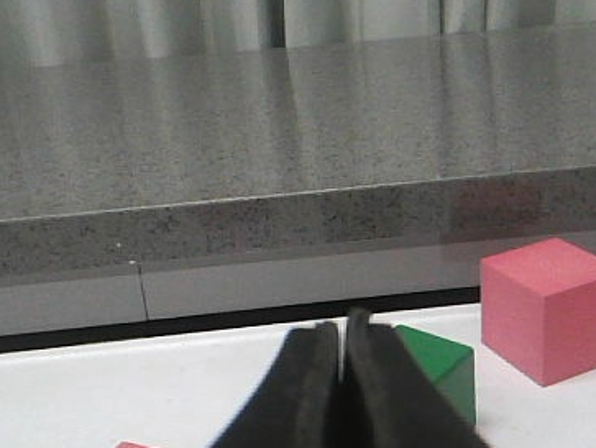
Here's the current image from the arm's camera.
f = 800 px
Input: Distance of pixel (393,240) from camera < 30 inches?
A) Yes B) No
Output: A
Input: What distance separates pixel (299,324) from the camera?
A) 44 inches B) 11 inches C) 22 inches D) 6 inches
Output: C
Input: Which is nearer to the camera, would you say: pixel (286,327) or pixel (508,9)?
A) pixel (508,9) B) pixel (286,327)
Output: B
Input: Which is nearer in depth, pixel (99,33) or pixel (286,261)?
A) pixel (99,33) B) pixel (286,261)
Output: B
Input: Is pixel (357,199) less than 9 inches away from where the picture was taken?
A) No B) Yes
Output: A
